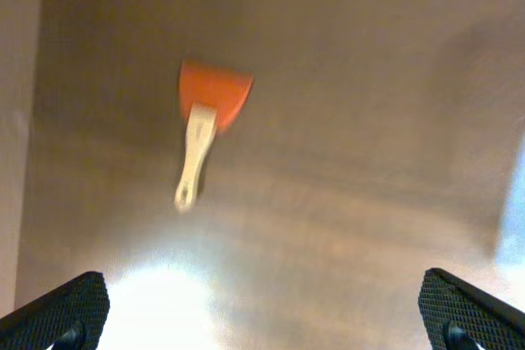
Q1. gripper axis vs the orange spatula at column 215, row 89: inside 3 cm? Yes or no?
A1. No

